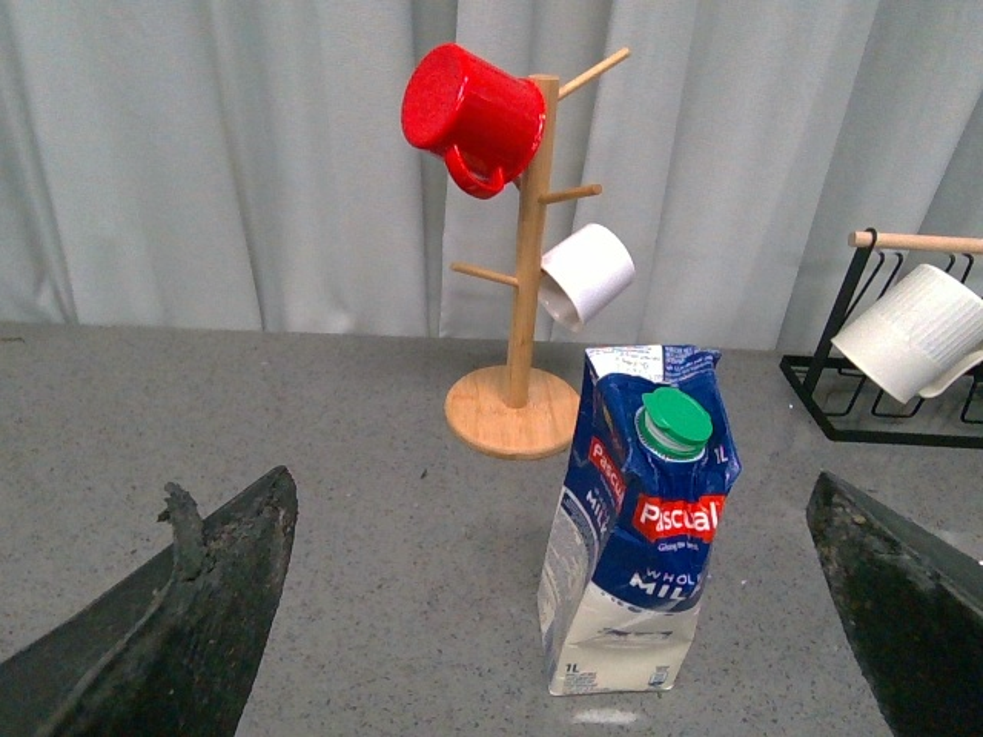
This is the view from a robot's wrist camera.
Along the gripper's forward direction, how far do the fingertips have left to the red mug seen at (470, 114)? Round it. 13 inches along the approach axis.
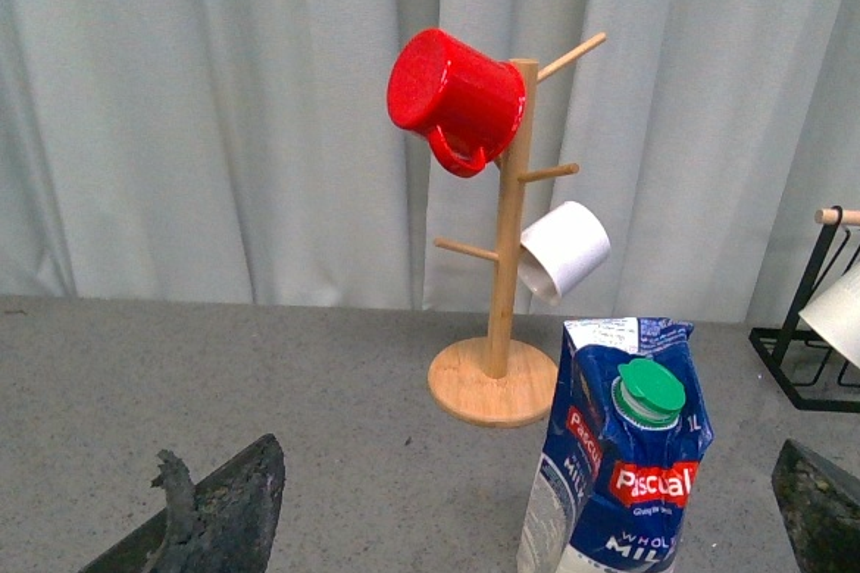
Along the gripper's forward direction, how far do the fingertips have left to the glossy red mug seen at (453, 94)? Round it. 13 inches along the approach axis.
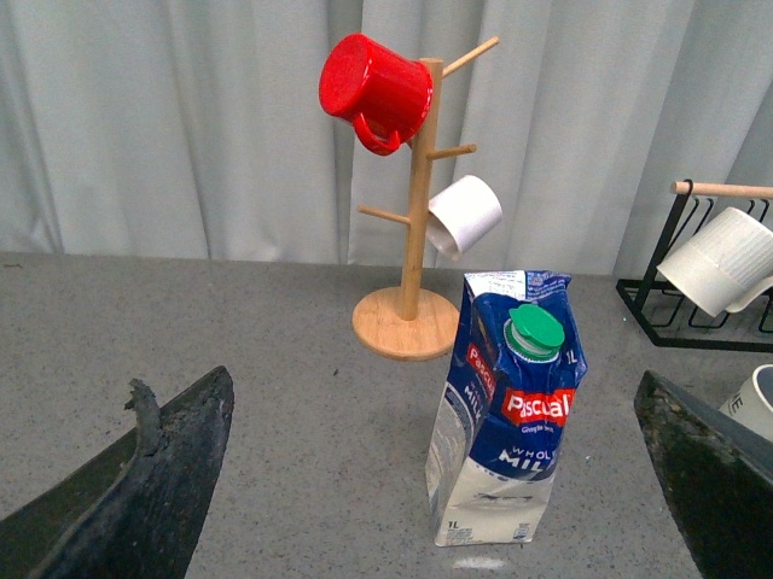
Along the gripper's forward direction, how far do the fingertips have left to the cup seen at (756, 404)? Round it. 8 inches along the approach axis.
